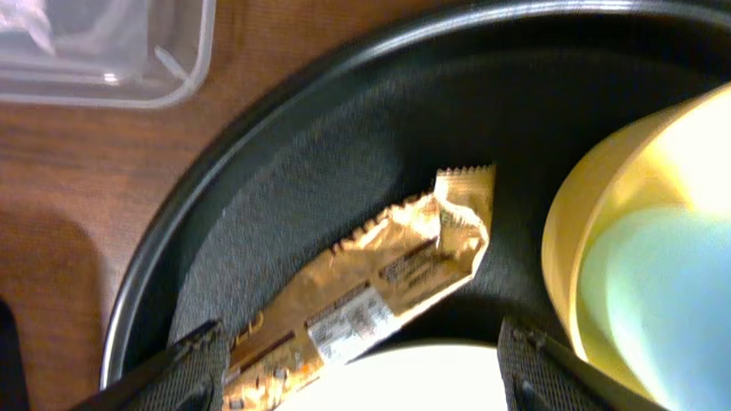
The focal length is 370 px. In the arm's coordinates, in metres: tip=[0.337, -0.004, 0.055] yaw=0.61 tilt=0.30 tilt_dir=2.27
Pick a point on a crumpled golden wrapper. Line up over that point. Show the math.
Crumpled golden wrapper: at (377, 280)
Spot straight below the gripper: (367, 273)
Offset right in the picture ≈ 0.004 m
Offset up in the picture ≈ -0.003 m
Picture right, in the arm's axes = (cos(yaw), sin(yaw)) = (cos(0.61), sin(0.61)) = (0.820, 0.573)
Picture up, in the arm's axes = (-sin(yaw), cos(yaw)) = (-0.573, 0.820)
Move = offset right × picture right + offset up × picture up = 0.004 × (0.820, 0.573) + (-0.003) × (-0.573, 0.820) = (0.005, 0.000) m
New position = tip + move = (0.337, -0.004) + (0.005, 0.000) = (0.342, -0.004) m
Length of the move = √(0.005² + 0.000²) = 0.005 m
Already lined up (within 0.02 m)? 0.005 < 0.02, so yes
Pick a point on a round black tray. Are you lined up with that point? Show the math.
Round black tray: at (287, 137)
Spot straight below the gripper: (367, 273)
Offset right in the picture ≈ -0.032 m
Offset up in the picture ≈ 0.052 m
Picture right, in the arm's axes = (cos(yaw), sin(yaw)) = (cos(0.61), sin(0.61)) = (0.820, 0.573)
Picture up, in the arm's axes = (-sin(yaw), cos(yaw)) = (-0.573, 0.820)
Move = offset right × picture right + offset up × picture up = -0.032 × (0.820, 0.573) + 0.052 × (-0.573, 0.820) = (-0.056, 0.024) m
New position = tip + move = (0.337, -0.004) + (-0.056, 0.024) = (0.281, 0.020) m
Length of the move = √((-0.056)² + 0.024²) = 0.061 m
Lined up (within 0.02 m)? 0.061 ≥ 0.02, so no
